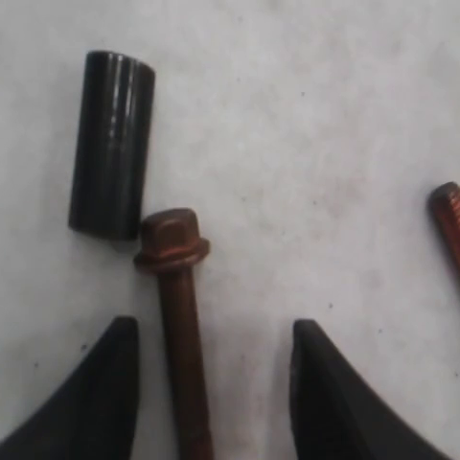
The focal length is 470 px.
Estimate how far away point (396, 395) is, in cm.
13.9
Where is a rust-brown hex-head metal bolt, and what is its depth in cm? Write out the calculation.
Position in the image: (174, 246)
Opposite edges: (171, 210), (175, 417)
Apparent size = sqrt((175 - 171)^2 + (417 - 210)^2) = 207 px
True size: about 5.4 cm
Distance = focal length * true size / apparent size = 470 * 5.4 / 207 = 12.3 cm
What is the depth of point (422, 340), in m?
0.139
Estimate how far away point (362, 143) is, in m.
0.132
